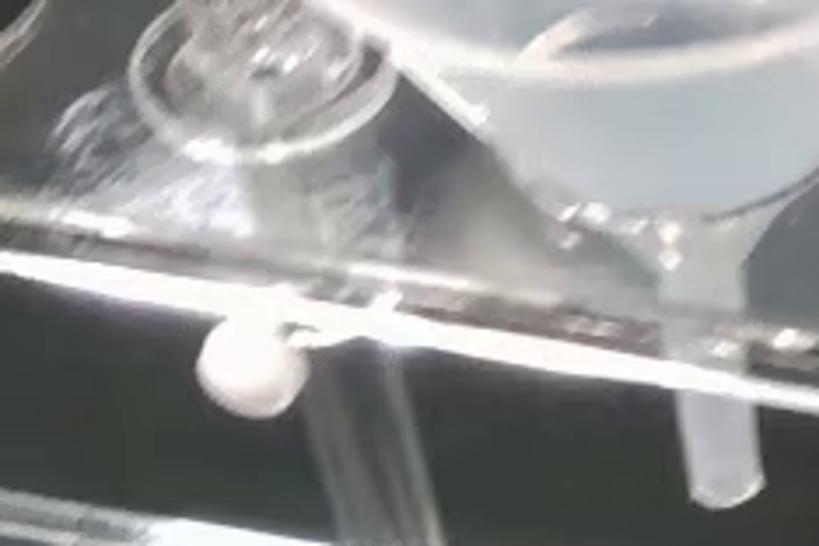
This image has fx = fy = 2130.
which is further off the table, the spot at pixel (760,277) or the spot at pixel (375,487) spot at pixel (760,277)
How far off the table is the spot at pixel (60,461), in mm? 0
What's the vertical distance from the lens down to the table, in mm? 338
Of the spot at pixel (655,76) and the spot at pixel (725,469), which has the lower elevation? spot at pixel (725,469)
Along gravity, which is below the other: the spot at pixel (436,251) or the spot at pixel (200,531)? spot at pixel (200,531)
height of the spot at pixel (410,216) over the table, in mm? 178
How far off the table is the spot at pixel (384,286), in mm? 177
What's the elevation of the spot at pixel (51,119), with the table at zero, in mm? 180
